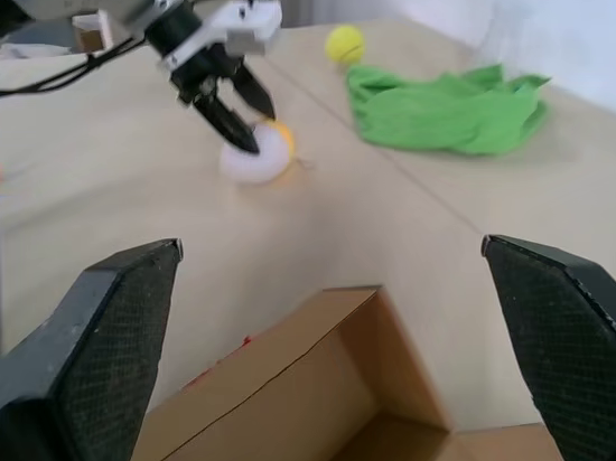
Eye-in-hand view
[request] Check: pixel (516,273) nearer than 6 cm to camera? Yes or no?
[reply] no
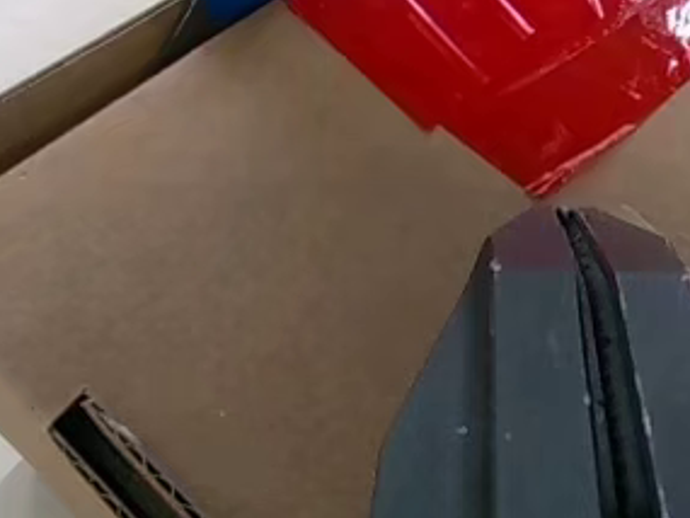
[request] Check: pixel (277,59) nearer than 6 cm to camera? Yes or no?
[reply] no
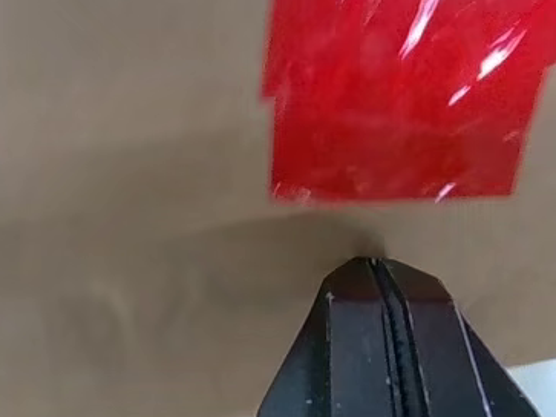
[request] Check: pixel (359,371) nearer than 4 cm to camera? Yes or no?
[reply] no
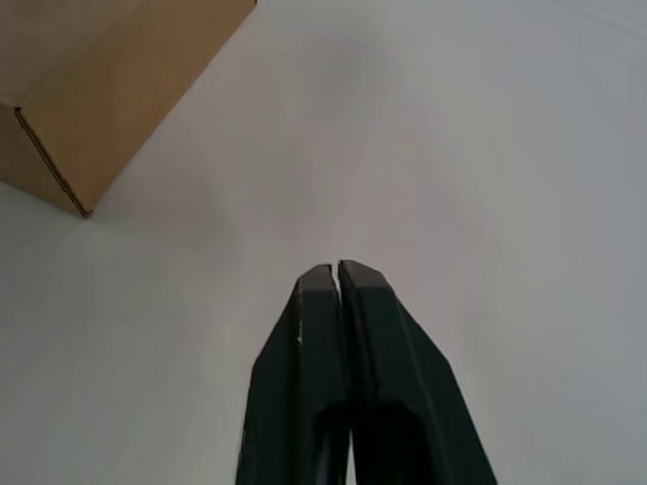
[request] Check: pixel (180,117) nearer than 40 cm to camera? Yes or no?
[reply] yes
